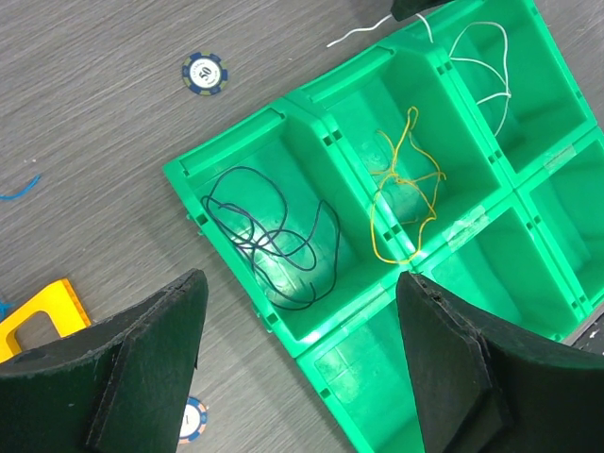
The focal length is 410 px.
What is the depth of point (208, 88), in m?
0.371
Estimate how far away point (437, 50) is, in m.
0.340
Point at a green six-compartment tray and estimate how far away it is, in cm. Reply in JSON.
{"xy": [541, 236], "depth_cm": 36.4}
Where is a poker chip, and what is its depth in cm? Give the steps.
Position in the image: (205, 75)
Endpoints: (182, 74), (227, 74)
Span in the image = 227 - 182 = 45 px
Actual span ~ 4.0 cm
Distance = focal length * actual span / span in the image = 410 * 4.0 / 45 = 36.4 cm
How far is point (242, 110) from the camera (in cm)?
38.0
